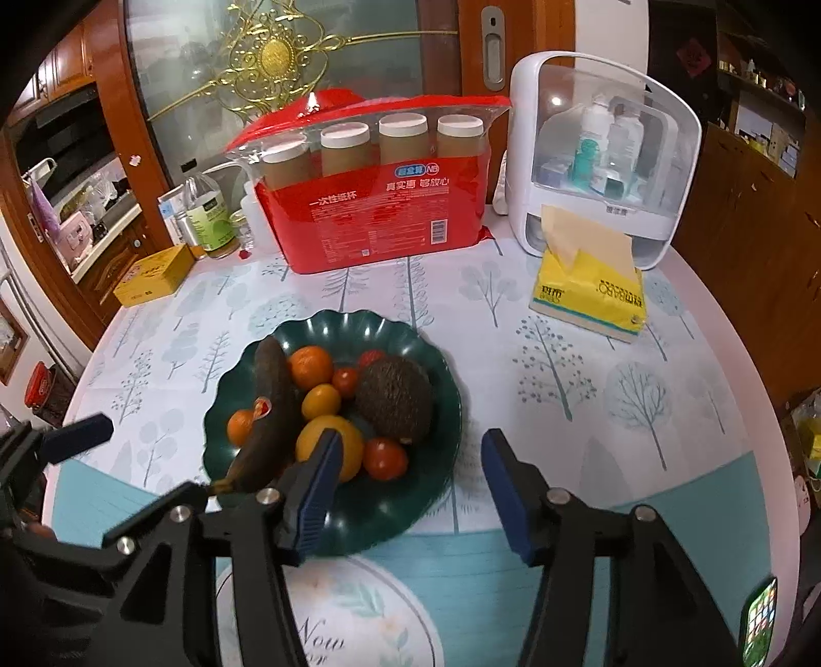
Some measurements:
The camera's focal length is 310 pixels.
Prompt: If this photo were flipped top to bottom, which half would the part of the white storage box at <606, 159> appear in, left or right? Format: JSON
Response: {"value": "right"}

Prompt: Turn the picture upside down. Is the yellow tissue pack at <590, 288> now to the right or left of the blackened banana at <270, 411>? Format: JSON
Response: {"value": "left"}

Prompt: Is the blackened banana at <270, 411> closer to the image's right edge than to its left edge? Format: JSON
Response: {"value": "no"}

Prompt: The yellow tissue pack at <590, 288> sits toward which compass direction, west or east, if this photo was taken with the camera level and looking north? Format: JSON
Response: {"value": "east"}

